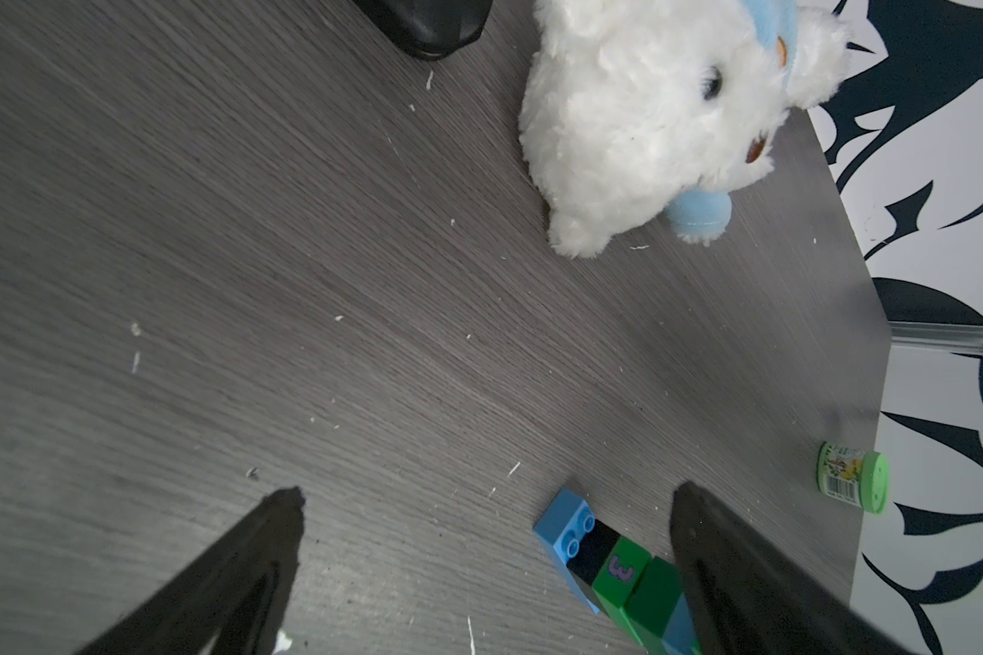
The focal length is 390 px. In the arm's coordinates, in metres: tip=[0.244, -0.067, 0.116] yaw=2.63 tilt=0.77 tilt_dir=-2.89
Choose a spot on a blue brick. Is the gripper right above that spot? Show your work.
Blue brick: pixel (567, 530)
Spot straight below the gripper: (354, 415)
Error right in the image: about 0.118 m
Error up in the image: about -0.077 m
Image right, in the arm's axes = (cos(yaw), sin(yaw)) = (cos(2.63), sin(2.63)) = (-0.872, 0.490)
Image up, in the arm's axes = (-sin(yaw), cos(yaw)) = (-0.490, -0.872)
Move = error right * image right + error up * image up = 0.118 * (-0.872, 0.490) + (-0.077) * (-0.490, -0.872) = (-0.065, 0.125) m
Goal = tip + move = (0.244, -0.067) + (-0.065, 0.125) = (0.179, 0.058) m
Distance to move = sqrt((-0.065)^2 + 0.125^2) = 0.141 m
Lined up (within 0.02 m)? 0.141 >= 0.02, so no
